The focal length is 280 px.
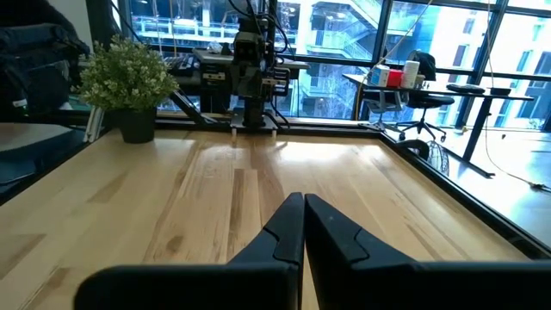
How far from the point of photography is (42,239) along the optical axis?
0.334 metres

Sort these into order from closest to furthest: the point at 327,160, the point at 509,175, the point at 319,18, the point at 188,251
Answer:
1. the point at 188,251
2. the point at 327,160
3. the point at 509,175
4. the point at 319,18

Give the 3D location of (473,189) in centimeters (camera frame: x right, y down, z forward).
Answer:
(177.8, 31.7, 255.2)

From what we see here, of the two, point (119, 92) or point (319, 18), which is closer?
point (119, 92)

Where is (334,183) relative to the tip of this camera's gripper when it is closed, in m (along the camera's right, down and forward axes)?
(0.091, 0.038, 0.428)

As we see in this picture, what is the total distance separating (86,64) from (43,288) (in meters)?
0.428

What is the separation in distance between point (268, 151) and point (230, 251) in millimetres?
333

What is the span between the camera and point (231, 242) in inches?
14.25

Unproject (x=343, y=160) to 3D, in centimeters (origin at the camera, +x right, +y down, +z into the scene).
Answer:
(14.3, 1.4, 65.0)

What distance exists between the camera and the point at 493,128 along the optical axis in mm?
4192

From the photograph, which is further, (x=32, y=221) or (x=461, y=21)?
(x=461, y=21)

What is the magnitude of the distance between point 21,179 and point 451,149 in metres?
3.831

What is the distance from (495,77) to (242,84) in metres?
4.836

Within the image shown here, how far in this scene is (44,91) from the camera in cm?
73.9

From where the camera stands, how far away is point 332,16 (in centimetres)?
359.4

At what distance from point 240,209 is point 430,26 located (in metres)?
4.310

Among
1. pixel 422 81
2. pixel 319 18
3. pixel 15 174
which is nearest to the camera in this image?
pixel 15 174

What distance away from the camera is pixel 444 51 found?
385.7 centimetres

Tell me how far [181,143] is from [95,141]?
18.6 centimetres

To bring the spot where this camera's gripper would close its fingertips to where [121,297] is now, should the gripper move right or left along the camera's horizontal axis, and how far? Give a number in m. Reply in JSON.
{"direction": "left", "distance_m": 0.031}

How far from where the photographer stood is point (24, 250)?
0.317 m

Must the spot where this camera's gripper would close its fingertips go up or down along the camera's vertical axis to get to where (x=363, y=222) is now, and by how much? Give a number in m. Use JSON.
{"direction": "down", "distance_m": 0.086}

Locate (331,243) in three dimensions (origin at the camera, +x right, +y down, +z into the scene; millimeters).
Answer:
(12, 22, 68)

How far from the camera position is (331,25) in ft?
11.897

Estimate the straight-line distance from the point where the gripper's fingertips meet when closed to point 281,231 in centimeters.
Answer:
3.9

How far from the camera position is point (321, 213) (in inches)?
3.35

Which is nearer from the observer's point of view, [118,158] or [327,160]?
[118,158]
